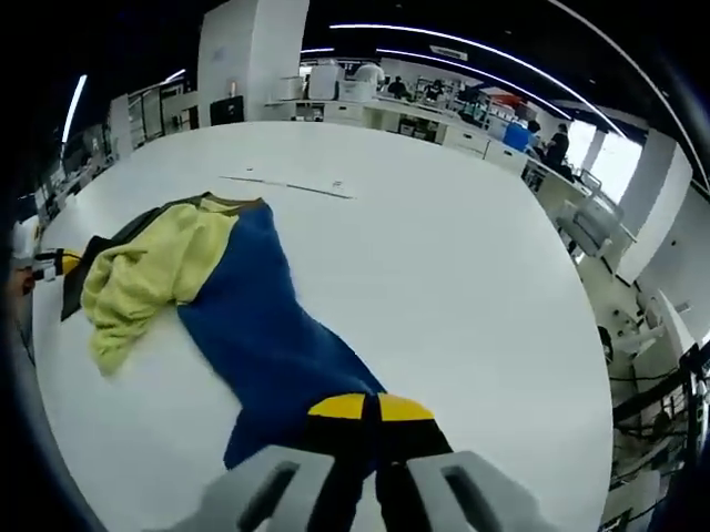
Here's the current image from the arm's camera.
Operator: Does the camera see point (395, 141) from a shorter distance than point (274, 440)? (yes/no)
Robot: No.
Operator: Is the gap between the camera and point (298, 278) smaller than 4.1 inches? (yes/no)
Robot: No.
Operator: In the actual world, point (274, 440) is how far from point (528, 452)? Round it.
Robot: 8 inches.
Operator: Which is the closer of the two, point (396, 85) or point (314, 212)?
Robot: Point (314, 212).
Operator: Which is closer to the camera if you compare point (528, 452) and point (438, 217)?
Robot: Point (528, 452).
